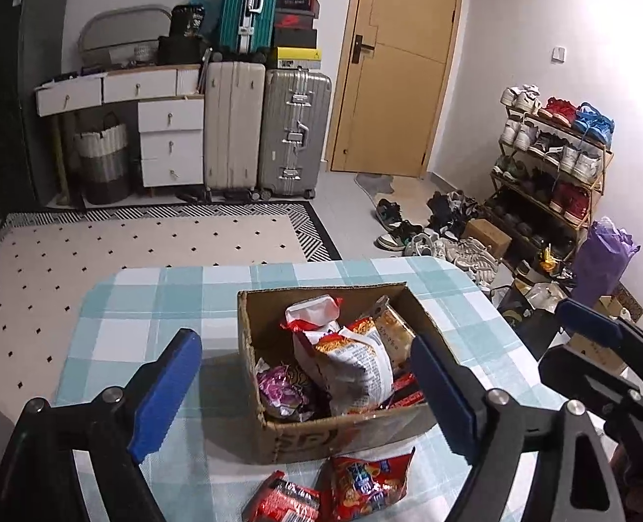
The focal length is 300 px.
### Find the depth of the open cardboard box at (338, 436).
10.2 inches

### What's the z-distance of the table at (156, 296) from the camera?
18.6 inches

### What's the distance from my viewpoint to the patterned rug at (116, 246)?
55.0 inches

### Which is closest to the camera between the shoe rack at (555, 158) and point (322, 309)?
Point (322, 309)

